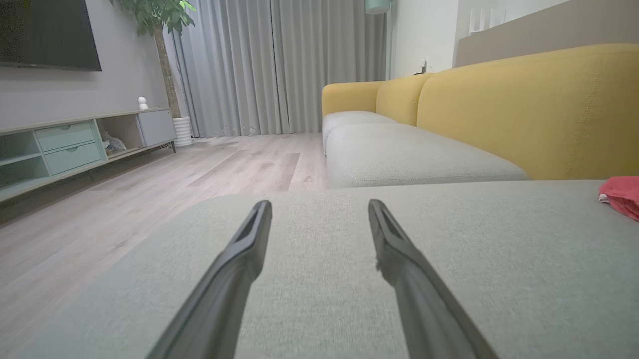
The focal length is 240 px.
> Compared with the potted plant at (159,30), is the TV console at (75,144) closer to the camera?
yes
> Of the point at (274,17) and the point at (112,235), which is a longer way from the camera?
the point at (274,17)
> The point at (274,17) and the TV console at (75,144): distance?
2.84 m
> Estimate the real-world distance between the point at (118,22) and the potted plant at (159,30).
0.43 m
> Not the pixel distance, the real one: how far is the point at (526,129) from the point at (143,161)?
3.01 m
